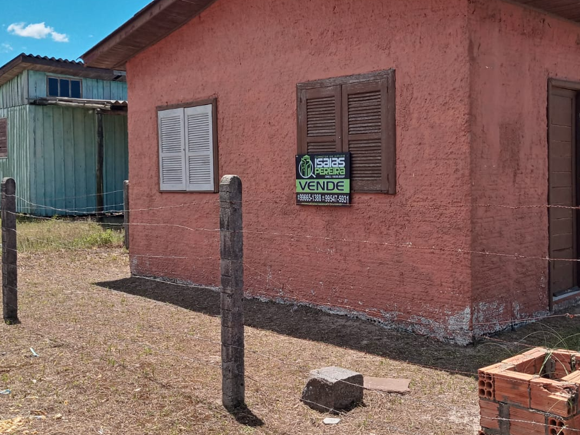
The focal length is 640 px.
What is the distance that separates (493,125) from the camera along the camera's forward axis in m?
6.34

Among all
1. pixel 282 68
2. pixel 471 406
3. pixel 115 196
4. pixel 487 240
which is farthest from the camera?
pixel 115 196

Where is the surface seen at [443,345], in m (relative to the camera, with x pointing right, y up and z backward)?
(1.49, -1.23, -6.25)

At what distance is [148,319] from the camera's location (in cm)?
754

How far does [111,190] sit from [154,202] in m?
9.45

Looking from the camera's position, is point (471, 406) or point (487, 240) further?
point (487, 240)

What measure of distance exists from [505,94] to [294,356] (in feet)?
11.2

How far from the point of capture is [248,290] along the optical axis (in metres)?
8.58

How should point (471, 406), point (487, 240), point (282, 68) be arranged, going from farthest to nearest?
1. point (282, 68)
2. point (487, 240)
3. point (471, 406)

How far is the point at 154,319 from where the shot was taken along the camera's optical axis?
7.55 metres

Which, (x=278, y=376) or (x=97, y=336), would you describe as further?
(x=97, y=336)

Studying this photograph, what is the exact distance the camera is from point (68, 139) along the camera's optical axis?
1832cm

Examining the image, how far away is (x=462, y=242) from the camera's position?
242 inches

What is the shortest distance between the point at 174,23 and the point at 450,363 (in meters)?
6.30

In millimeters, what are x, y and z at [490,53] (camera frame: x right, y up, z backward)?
(2014, 1641, -6297)

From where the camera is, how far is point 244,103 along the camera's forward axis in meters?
8.37

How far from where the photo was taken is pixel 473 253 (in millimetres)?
6168

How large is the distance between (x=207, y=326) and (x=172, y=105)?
151 inches

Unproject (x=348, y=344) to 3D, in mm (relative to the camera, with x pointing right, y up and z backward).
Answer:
(575, -1245, -6385)

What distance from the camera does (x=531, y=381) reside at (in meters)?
3.75

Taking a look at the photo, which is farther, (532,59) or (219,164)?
(219,164)

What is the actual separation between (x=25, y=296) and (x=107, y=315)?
5.41ft

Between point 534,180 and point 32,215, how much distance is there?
13361mm
